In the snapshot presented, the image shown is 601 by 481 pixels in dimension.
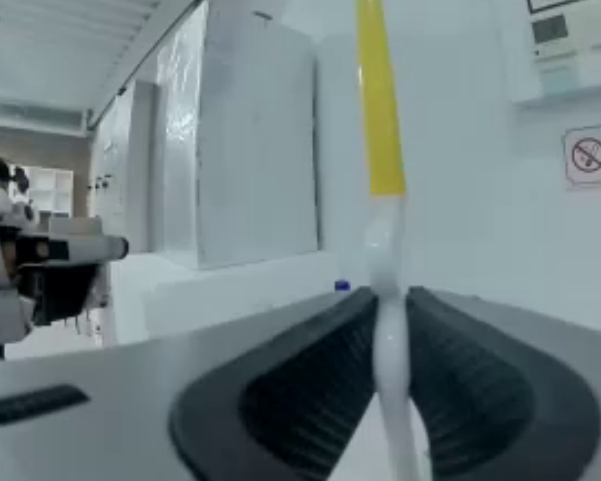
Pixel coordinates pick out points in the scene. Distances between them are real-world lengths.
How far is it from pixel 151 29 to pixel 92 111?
346.6cm

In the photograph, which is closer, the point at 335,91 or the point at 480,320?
the point at 480,320

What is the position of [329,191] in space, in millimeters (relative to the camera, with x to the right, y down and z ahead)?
(81, -138, 976)

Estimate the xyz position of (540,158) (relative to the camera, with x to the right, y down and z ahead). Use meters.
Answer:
(0.456, -0.133, 0.524)

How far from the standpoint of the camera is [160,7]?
83.67 inches

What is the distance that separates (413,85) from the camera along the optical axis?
2.349 feet

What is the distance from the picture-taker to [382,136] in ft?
0.36

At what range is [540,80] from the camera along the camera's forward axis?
0.46 m

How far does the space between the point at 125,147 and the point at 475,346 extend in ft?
4.13

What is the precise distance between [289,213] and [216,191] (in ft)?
0.71

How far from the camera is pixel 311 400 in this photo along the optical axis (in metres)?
0.09

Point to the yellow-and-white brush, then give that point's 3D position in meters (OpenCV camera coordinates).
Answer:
(378, 100), at (0.026, -0.048, 0.108)

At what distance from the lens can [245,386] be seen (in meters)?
0.07

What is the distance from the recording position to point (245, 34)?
0.81 m

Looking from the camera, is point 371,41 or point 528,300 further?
point 528,300

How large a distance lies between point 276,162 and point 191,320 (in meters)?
0.44

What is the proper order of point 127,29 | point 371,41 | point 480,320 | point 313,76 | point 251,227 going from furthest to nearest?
1. point 127,29
2. point 313,76
3. point 251,227
4. point 371,41
5. point 480,320

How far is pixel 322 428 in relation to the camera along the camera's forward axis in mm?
96
